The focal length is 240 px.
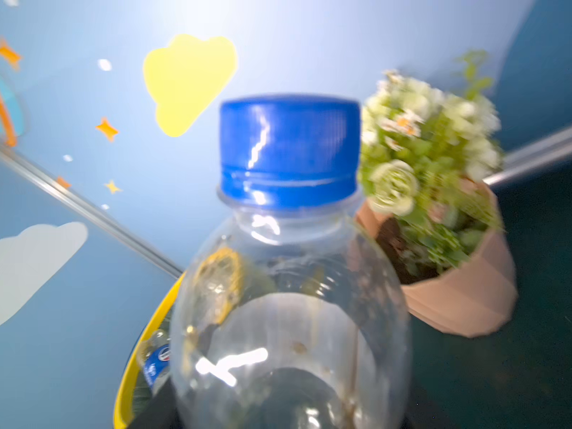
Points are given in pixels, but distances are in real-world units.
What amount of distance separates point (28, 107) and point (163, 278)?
0.593 m

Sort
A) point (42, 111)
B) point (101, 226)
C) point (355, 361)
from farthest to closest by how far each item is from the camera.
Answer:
point (101, 226)
point (42, 111)
point (355, 361)

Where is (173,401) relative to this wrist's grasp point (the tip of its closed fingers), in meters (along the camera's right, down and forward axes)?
(-0.024, -0.002, -0.036)

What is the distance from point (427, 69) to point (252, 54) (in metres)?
0.275

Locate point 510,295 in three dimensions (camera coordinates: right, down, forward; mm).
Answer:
(311, 105, 348)

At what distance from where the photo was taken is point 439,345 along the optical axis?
1.296ft

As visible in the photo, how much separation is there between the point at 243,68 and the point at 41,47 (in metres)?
0.427

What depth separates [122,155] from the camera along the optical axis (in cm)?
59.8

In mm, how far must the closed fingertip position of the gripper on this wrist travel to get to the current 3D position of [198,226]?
692

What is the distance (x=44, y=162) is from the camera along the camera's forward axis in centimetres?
67.4

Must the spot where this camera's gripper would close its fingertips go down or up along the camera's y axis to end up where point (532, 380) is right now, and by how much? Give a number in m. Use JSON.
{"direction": "down", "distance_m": 0.143}

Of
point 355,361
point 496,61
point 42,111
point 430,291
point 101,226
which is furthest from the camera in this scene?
point 101,226

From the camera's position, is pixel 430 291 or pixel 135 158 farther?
pixel 135 158

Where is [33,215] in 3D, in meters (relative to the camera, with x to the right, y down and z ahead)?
(-0.723, 0.003, 0.670)

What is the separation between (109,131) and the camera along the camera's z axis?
0.555 meters

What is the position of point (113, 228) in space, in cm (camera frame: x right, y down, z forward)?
(-58.1, 4.3, 80.0)

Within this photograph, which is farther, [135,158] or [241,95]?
[135,158]

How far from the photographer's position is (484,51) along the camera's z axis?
13.03 inches

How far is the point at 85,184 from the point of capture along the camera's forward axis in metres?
0.704

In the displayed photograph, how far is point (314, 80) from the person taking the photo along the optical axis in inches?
15.66

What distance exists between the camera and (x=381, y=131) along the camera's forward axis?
0.287m

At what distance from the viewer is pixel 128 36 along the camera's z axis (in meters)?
0.405

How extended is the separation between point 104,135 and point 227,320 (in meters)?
0.685

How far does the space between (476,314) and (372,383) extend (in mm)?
356

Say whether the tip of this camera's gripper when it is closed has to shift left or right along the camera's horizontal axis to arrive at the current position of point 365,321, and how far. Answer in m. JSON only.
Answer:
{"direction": "right", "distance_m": 0.029}

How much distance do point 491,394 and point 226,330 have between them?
41.9cm
